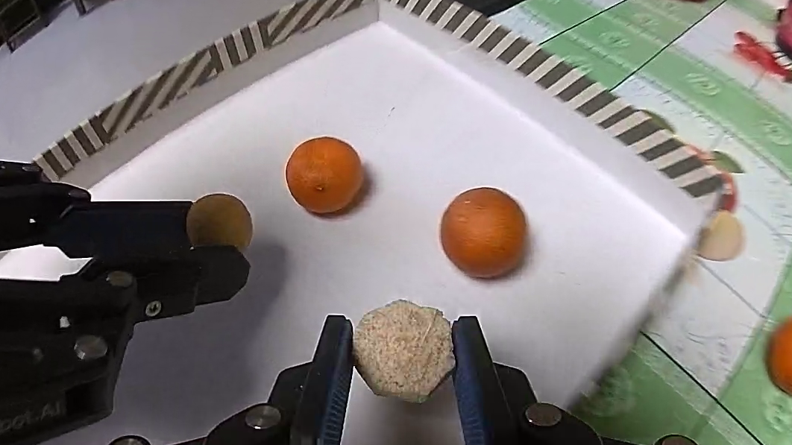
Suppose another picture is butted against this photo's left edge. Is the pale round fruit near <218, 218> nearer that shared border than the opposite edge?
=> yes
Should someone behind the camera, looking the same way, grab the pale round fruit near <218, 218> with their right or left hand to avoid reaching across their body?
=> left
